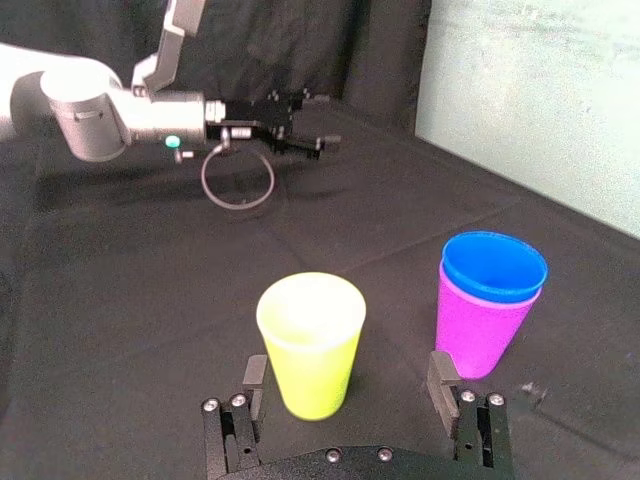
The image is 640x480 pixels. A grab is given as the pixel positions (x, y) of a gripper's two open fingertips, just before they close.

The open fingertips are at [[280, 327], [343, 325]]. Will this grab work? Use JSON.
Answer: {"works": false, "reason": "too_narrow"}

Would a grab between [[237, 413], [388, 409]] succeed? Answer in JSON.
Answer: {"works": false, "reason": "slips"}

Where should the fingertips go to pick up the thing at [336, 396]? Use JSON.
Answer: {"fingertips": [[244, 344], [379, 340]]}

